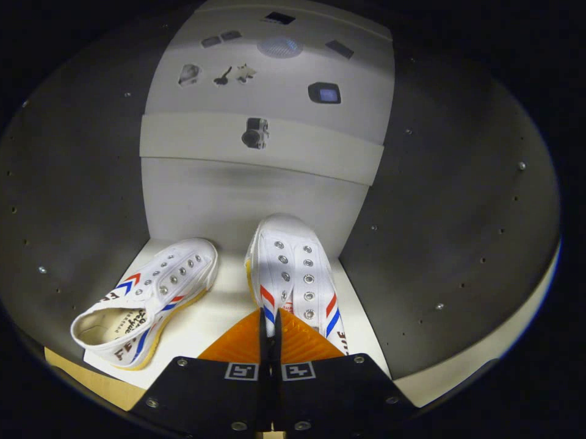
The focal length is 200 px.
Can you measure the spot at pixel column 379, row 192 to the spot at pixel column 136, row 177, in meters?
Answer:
The distance is about 0.354 m.
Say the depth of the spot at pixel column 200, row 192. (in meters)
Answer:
Approximately 0.261 m.
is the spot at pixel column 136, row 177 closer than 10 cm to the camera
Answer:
no
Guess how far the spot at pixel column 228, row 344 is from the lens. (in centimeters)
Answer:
8.4 cm or so.
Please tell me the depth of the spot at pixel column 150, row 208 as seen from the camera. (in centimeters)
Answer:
Depth: 25.9 cm.
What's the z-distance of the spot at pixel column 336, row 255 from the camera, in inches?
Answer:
Its depth is about 14.5 in.
